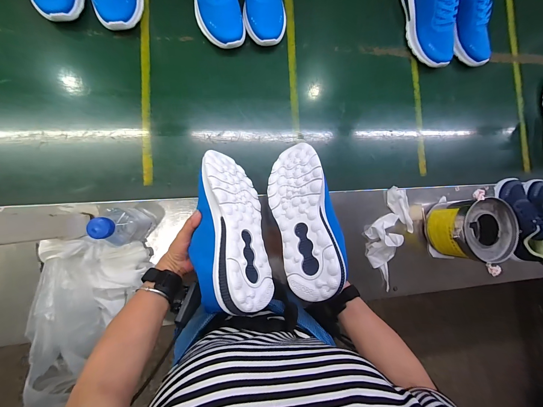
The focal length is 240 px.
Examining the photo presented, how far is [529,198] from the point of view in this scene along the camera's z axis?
0.618 metres

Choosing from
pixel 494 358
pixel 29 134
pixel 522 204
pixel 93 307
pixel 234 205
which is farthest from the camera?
pixel 494 358

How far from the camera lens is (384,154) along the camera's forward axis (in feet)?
2.151

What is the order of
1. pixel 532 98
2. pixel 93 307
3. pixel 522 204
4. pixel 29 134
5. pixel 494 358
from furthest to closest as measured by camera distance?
pixel 494 358
pixel 532 98
pixel 522 204
pixel 29 134
pixel 93 307

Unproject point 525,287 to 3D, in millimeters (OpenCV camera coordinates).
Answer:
(1384, 456, 1336)

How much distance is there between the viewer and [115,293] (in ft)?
1.560

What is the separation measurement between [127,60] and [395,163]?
0.703 m

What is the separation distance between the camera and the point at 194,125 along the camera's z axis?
1.864 feet

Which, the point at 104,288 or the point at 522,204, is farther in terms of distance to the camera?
the point at 522,204

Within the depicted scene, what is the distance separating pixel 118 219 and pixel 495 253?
0.779m

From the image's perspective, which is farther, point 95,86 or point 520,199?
point 520,199

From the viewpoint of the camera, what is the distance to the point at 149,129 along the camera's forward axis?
548mm

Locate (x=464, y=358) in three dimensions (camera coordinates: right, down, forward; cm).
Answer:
(108.3, 87.2, 137.5)

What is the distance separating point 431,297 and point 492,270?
111.7 centimetres

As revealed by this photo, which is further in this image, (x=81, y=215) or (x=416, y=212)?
(x=416, y=212)

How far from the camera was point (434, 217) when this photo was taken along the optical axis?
0.594 m

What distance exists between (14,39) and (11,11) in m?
0.063

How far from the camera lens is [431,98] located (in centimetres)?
67.3

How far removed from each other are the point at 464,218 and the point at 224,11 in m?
0.678

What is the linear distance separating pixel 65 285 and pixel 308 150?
1.549ft

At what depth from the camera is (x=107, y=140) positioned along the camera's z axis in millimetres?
530

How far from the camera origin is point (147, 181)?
21.40 inches

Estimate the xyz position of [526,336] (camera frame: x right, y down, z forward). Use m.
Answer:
(1.441, 0.750, 1.385)
